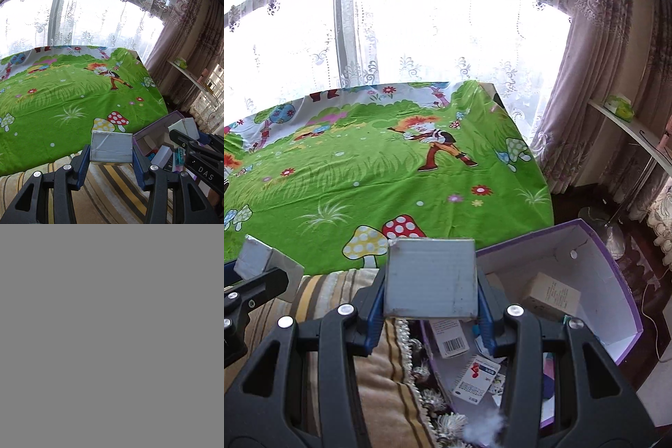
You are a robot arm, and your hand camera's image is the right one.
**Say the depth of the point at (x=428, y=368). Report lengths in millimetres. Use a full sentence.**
The distance from the camera to the point at (x=428, y=368) is 174 millimetres.

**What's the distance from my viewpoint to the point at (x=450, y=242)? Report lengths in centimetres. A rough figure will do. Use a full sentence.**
The distance from the camera to the point at (x=450, y=242) is 10 centimetres.

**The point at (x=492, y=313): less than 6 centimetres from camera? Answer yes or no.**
no

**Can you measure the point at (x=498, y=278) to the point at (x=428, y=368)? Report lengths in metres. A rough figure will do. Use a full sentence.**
In the real scene, the point at (x=498, y=278) and the point at (x=428, y=368) are separated by 0.20 metres, point to point.

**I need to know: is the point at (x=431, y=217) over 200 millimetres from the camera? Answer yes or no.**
yes

